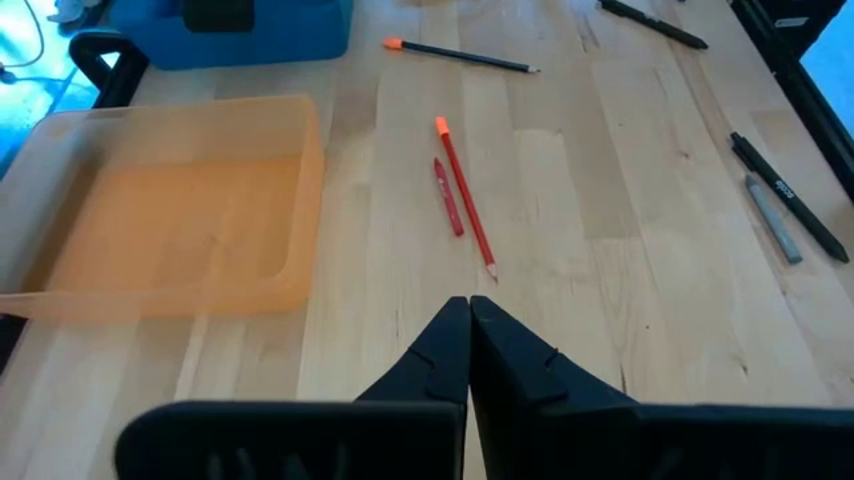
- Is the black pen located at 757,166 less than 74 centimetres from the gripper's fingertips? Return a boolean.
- true
